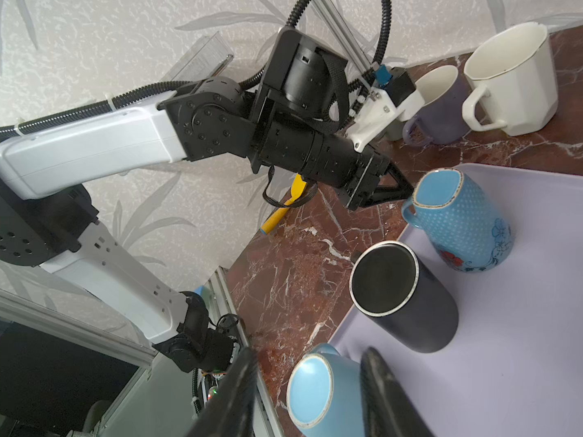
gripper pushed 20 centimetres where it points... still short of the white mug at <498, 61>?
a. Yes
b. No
a.
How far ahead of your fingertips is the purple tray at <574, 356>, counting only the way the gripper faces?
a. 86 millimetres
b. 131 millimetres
a.
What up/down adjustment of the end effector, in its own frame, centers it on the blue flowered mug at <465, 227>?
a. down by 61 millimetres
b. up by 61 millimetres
a.
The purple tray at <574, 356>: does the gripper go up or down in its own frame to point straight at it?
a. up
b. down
b.
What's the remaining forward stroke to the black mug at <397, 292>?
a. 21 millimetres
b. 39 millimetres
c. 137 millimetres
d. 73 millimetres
c.
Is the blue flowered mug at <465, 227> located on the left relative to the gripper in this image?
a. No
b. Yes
a.
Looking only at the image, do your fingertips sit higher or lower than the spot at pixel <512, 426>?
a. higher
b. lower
a.
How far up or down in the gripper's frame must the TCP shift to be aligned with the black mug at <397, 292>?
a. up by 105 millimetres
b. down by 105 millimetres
b.
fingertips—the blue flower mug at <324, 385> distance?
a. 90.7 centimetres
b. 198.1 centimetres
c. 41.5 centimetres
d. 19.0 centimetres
d.
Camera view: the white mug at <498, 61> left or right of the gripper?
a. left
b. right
b.
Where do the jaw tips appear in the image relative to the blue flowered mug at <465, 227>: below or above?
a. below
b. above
a.
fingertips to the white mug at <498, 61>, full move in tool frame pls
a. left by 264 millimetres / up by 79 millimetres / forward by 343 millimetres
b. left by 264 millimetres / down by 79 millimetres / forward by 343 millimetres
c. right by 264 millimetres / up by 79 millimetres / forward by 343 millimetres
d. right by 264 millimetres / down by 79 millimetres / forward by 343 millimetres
c.
